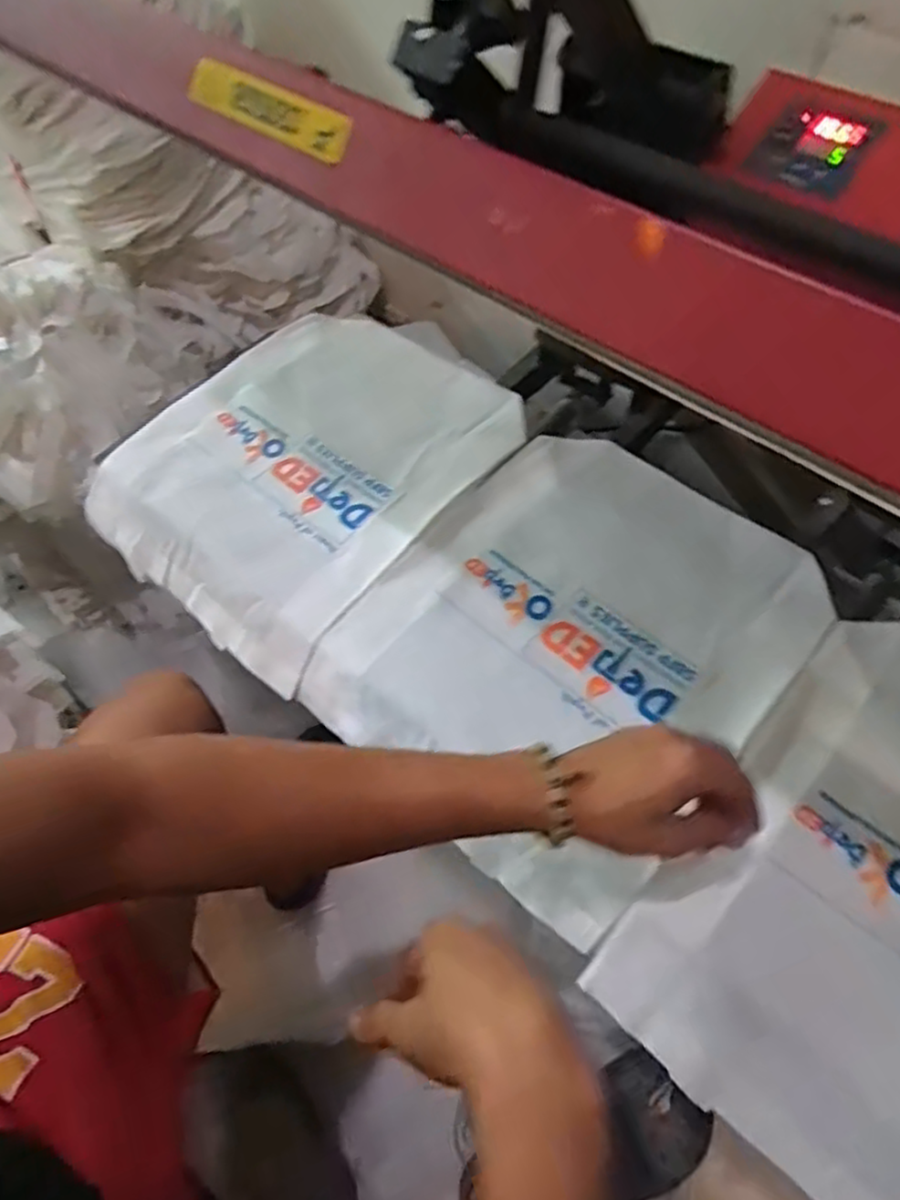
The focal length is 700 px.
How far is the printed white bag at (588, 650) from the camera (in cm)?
63.2
